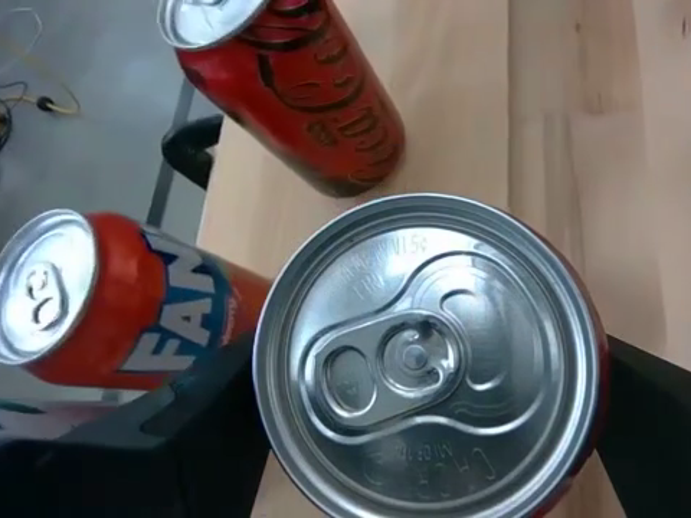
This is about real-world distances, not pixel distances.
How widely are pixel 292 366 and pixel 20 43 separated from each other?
3.119 meters

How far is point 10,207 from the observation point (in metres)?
2.101

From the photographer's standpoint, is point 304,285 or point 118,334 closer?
point 304,285

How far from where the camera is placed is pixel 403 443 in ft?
0.243

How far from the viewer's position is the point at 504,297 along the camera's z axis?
0.075m

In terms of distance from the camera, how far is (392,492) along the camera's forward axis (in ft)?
0.239

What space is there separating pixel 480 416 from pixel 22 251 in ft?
0.572

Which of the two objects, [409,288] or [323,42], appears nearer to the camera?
[409,288]

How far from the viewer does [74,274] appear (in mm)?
161

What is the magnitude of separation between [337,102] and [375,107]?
0.028m

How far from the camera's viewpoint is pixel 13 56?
8.166ft

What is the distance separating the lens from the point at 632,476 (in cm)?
7.7

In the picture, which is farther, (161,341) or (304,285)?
(161,341)

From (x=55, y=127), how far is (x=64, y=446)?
250.4cm

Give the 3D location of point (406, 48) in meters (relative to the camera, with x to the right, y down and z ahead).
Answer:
(0.038, -0.131, 0.287)

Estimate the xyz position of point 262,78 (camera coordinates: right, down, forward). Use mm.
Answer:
(-30, -67, 176)

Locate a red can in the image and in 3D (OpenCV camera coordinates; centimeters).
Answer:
[428, 357], at (1.4, 1.6, 7.6)

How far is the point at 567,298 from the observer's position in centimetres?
7.2
